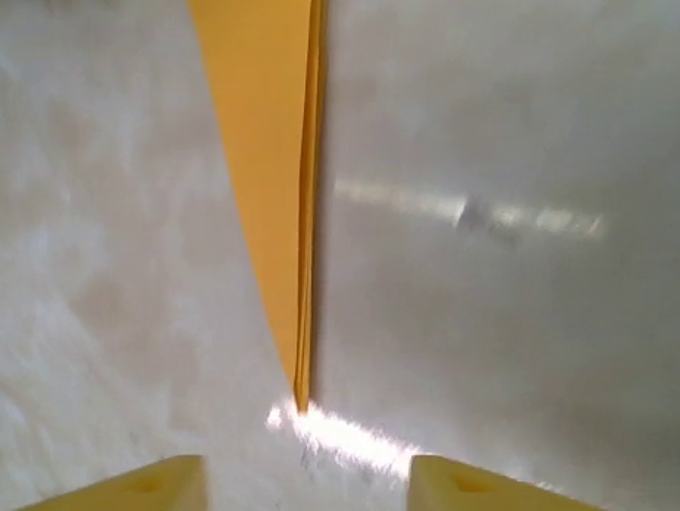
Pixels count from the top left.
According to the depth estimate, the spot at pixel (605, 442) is 4.8 inches from the camera.
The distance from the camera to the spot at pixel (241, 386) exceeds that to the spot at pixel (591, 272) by 1.6 inches.
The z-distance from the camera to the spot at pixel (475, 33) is 5.3 inches.
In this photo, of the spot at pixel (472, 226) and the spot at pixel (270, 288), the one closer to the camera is the spot at pixel (472, 226).
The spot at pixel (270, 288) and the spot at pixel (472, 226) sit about 2.3 inches from each other.
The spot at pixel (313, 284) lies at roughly 6.1 inches from the camera.
